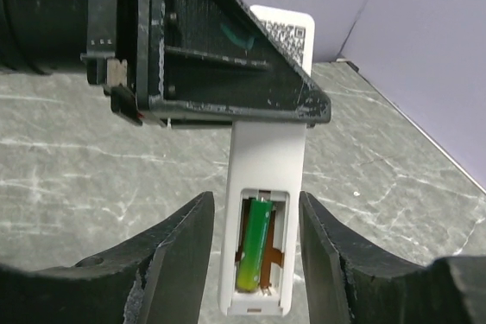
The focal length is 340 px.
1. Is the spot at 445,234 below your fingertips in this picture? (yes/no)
Yes
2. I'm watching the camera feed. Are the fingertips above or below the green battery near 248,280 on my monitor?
Above
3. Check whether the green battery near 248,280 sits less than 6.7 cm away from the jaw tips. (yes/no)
Yes
